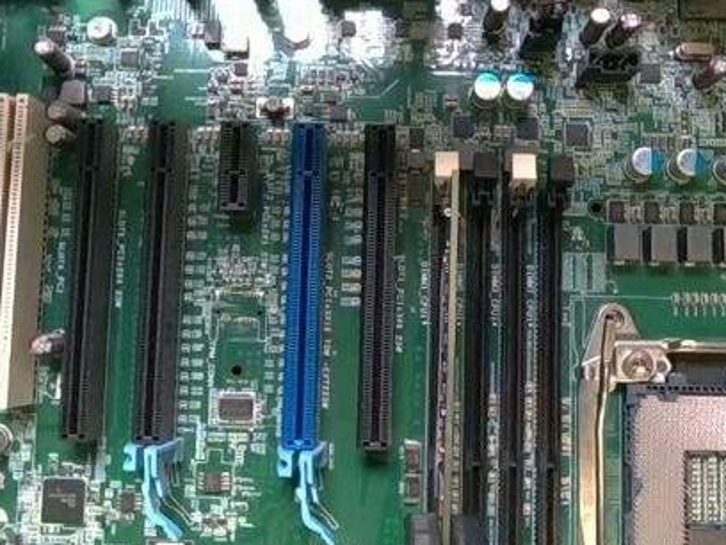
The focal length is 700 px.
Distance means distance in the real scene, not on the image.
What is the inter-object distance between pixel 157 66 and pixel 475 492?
0.506 ft

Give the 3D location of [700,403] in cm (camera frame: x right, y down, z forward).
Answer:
(9.5, 3.7, 19.3)

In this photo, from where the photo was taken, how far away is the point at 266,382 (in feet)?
0.658

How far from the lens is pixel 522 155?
0.607 ft

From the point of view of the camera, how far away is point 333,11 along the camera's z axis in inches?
8.28

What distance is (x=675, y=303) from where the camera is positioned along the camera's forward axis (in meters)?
0.198

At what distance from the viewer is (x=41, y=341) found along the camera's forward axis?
193mm

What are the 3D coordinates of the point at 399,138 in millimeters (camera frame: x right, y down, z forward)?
(11, -39, 206)

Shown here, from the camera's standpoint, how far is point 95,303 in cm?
20.1

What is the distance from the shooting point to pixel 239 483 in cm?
19.8

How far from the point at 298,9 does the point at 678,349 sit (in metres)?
0.149

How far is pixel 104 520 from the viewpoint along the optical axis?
198 millimetres

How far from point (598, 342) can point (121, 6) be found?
0.172 meters

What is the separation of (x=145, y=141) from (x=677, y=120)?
157 millimetres

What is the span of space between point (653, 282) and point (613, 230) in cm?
2.0

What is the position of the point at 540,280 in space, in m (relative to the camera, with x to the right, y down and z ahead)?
(0.051, 0.002, 0.199)

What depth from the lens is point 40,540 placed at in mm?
199
